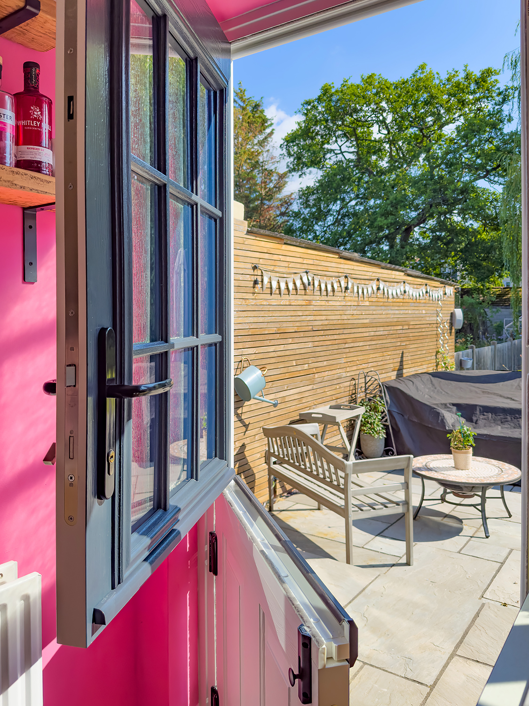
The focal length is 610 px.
the spot at pixel [114, 177] distance from the light blue watering can at [252, 383] - 2.59 m
the light blue watering can camera range - 4.31 m
nearest pick (the spot at pixel [64, 483], the spot at pixel [320, 6]) - the spot at pixel [64, 483]
estimated depth of the spot at pixel [304, 397] - 5.25 m
the spot at pixel [114, 177] depth from viewpoint - 1.86 m
Distance (the spot at pixel [304, 397], the spot at pixel [64, 483]) - 3.56 m
